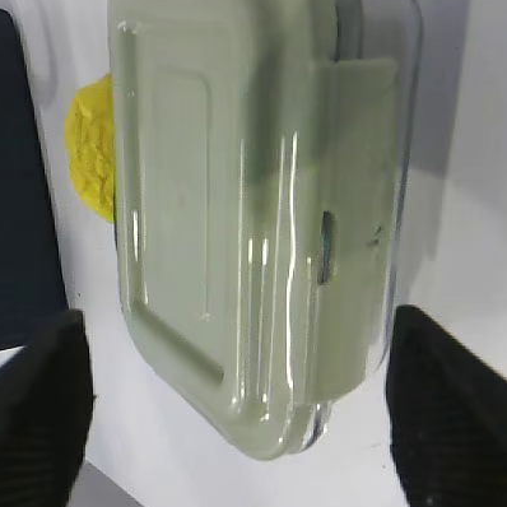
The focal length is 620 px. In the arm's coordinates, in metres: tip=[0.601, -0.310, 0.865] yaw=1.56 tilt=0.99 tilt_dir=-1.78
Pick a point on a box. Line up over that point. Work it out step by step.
Box: at (251, 190)
Where the gripper would land: (500, 265)
Gap right in the image ≈ -0.028 m
Gap up in the image ≈ 0.024 m
Image right, in the arm's axes = (cos(yaw), sin(yaw)) = (cos(1.56), sin(1.56)) = (0.011, 1.000)
Image up, in the arm's axes = (-sin(yaw), cos(yaw)) = (-1.000, 0.011)
Move = gap right × image right + gap up × image up = -0.028 × (0.011, 1.000) + 0.024 × (-1.000, 0.011) = (-0.024, -0.028) m
Target = tip + move = (0.601, -0.310) + (-0.024, -0.028) = (0.577, -0.338) m
Distance to move = √((-0.024)² + (-0.028)²) = 0.037 m
Lined up to begin with (within 0.02 m)? 0.037 ≥ 0.02, so no
